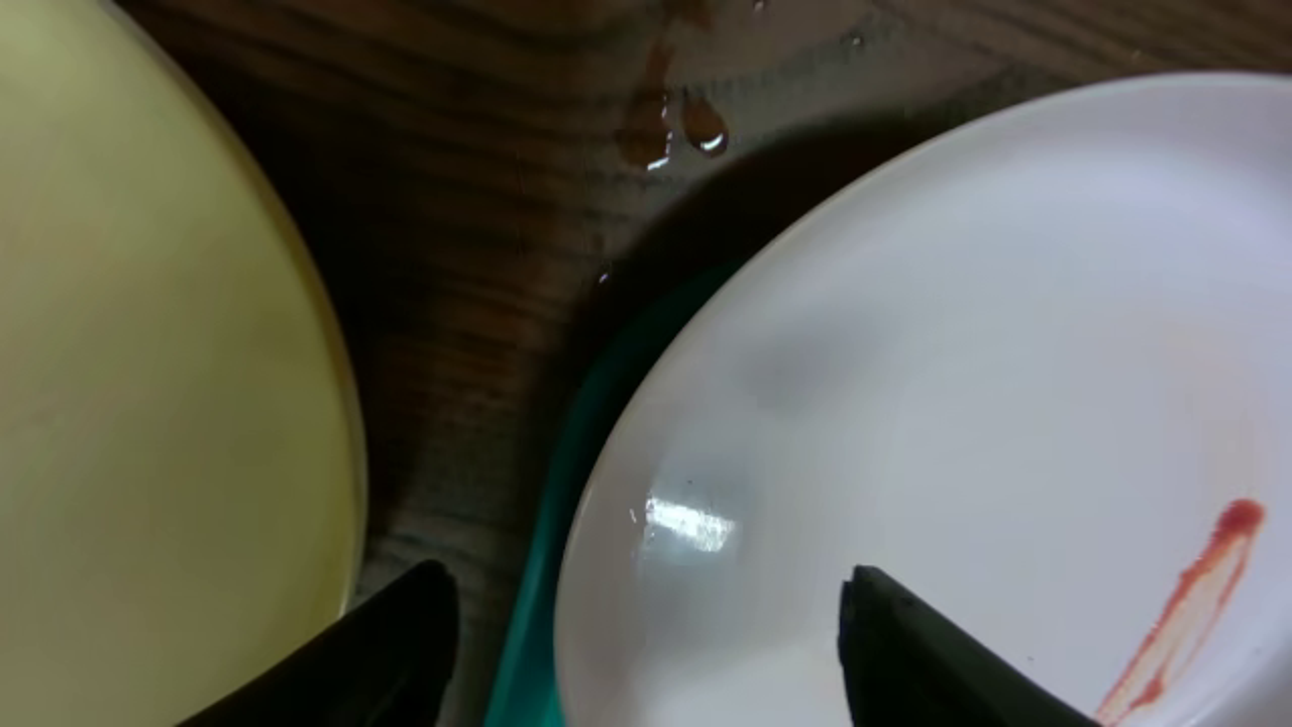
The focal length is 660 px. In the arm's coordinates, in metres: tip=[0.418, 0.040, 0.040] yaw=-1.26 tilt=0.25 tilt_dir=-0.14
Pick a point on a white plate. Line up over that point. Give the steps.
White plate: pixel (965, 402)
Going straight down, the gripper lands at: (625, 498)
Gap right in the picture ≈ 0.072 m
Gap up in the picture ≈ 0.016 m
Picture right, in the arm's axes = (cos(yaw), sin(yaw)) = (cos(-1.26), sin(-1.26)) = (0.306, -0.952)
Picture up, in the arm's axes = (-sin(yaw), cos(yaw)) = (0.952, 0.306)
Move = gap right × picture right + gap up × picture up = 0.072 × (0.306, -0.952) + 0.016 × (0.952, 0.306) = (0.037, -0.064) m
New position = tip + move = (0.418, 0.040) + (0.037, -0.064) = (0.455, -0.024) m
Length of the move = √(0.037² + (-0.064)²) = 0.074 m
Lined up before the move (within 0.02 m)? 0.074 ≥ 0.02, so no
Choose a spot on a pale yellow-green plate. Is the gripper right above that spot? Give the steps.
Pale yellow-green plate: pixel (182, 445)
Going straight down, the gripper lands at: (625, 498)
Gap right in the picture ≈ -0.084 m
Gap up in the picture ≈ 0.011 m
Picture right, in the arm's axes = (cos(yaw), sin(yaw)) = (cos(-1.26), sin(-1.26)) = (0.306, -0.952)
Picture up, in the arm's axes = (-sin(yaw), cos(yaw)) = (0.952, 0.306)
Move = gap right × picture right + gap up × picture up = -0.084 × (0.306, -0.952) + 0.011 × (0.952, 0.306) = (-0.015, 0.083) m
New position = tip + move = (0.418, 0.040) + (-0.015, 0.083) = (0.403, 0.123) m
Length of the move = √((-0.015)² + 0.083²) = 0.084 m
Lined up (within 0.02 m)? 0.084 ≥ 0.02, so no
